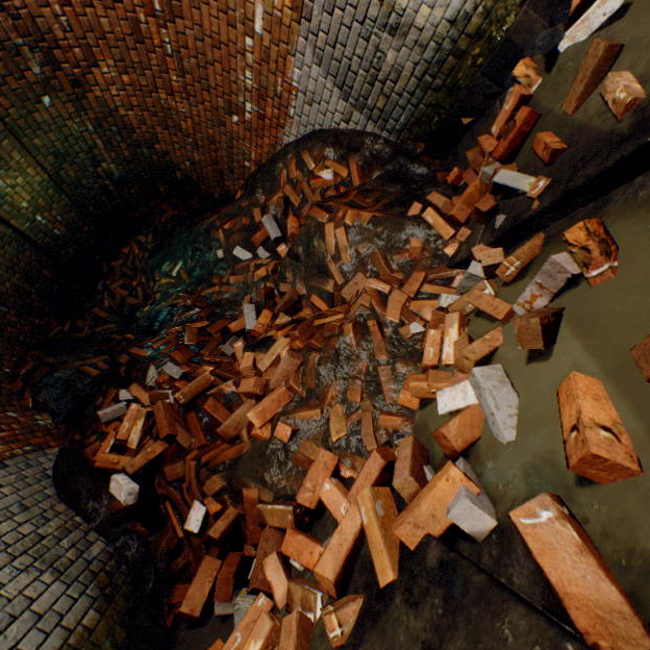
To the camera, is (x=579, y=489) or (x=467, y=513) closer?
(x=579, y=489)

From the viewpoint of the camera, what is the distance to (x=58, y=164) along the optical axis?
4686mm

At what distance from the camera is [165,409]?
8.86 feet

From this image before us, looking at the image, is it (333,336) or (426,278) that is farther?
(426,278)

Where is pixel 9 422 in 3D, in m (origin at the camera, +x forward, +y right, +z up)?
(3.59, -3.39, -1.05)

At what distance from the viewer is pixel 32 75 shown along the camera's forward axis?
3.64 meters

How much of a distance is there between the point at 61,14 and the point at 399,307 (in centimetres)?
435

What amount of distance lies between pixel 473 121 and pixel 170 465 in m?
3.82

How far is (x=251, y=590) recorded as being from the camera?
5.53 ft

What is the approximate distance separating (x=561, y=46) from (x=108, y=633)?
445 cm

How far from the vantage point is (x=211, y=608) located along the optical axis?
200cm

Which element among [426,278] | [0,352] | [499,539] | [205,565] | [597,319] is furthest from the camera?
[0,352]

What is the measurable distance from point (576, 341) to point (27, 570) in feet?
10.5

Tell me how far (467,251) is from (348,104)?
89.1 inches

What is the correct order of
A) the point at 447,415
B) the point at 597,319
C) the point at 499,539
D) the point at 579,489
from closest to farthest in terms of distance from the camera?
the point at 579,489
the point at 499,539
the point at 597,319
the point at 447,415

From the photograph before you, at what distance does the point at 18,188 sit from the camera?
4280 mm

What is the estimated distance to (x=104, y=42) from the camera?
3614 mm

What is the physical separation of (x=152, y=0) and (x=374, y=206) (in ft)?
9.73

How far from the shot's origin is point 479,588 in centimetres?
85

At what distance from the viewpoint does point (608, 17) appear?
75.9 inches

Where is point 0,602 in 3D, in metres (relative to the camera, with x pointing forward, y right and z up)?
(1.76, -1.72, -1.47)

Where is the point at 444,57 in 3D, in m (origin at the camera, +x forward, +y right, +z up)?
(2.72, 0.97, 2.16)

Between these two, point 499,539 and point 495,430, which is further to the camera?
point 495,430
